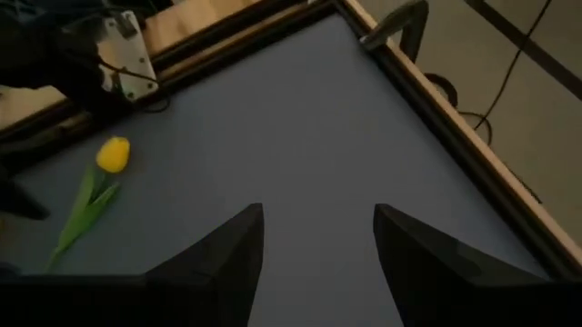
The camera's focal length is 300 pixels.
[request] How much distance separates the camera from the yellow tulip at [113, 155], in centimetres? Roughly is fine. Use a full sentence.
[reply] The yellow tulip at [113, 155] appears at a camera distance of 37 cm.
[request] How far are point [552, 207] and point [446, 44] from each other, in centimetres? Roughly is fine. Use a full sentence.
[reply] Going straight from point [552, 207] to point [446, 44] covers 81 cm.
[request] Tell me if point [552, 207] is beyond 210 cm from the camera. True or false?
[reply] False.
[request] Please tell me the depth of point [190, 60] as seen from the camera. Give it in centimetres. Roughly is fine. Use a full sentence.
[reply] Point [190, 60] appears at a camera distance of 43 cm.
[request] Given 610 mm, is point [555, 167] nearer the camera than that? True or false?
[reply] False.
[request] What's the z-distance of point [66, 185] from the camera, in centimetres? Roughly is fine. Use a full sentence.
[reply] Looking through the camera, point [66, 185] is about 41 cm away.
